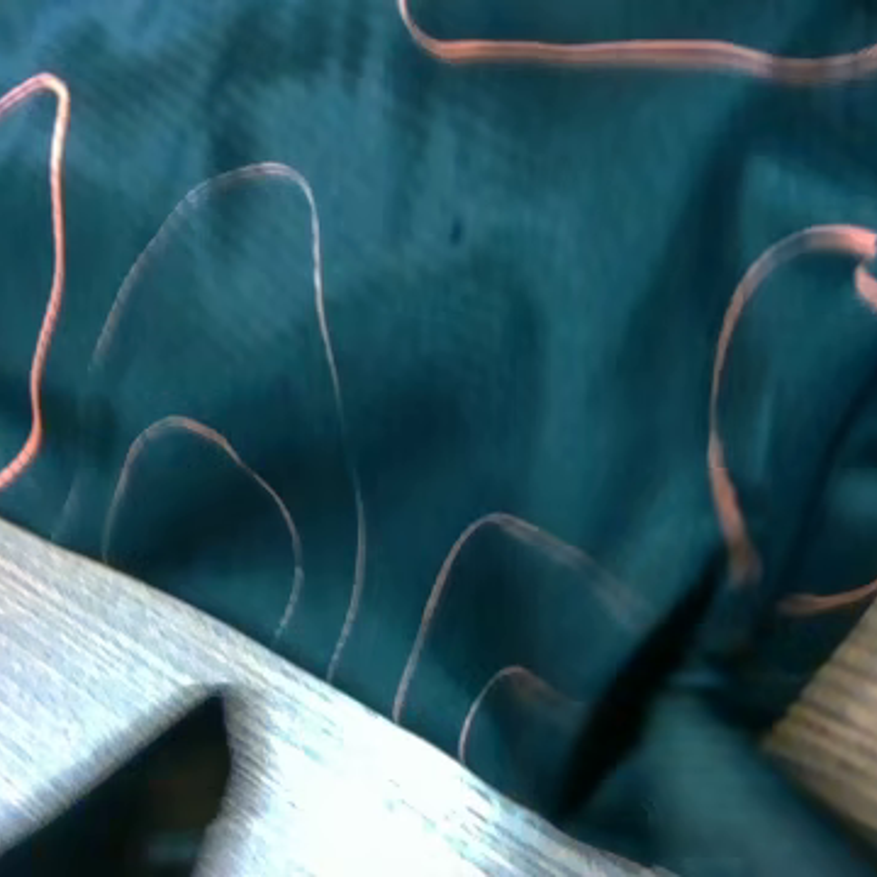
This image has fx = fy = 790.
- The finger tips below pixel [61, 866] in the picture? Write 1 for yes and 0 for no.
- 0
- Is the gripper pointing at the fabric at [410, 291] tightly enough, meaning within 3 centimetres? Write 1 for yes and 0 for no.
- 0
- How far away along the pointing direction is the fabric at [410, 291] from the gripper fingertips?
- 4.1 centimetres
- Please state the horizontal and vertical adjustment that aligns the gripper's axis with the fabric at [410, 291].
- left: 0.6 centimetres, up: 4.2 centimetres
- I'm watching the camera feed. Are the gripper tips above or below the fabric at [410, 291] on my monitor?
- below
